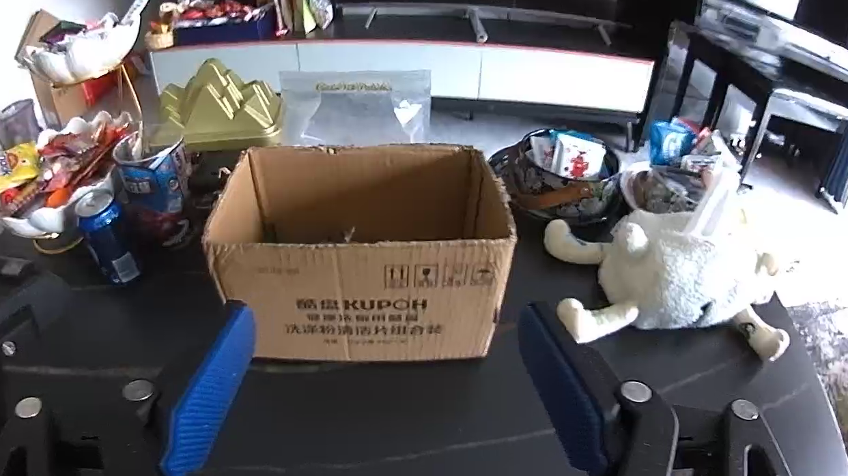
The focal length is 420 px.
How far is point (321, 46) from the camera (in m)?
1.363
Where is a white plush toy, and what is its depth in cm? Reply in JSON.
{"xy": [670, 271], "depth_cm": 33.6}
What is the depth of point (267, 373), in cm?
35.8
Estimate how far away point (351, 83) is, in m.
0.520
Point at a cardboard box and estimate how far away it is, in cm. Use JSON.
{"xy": [355, 253], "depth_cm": 28.4}
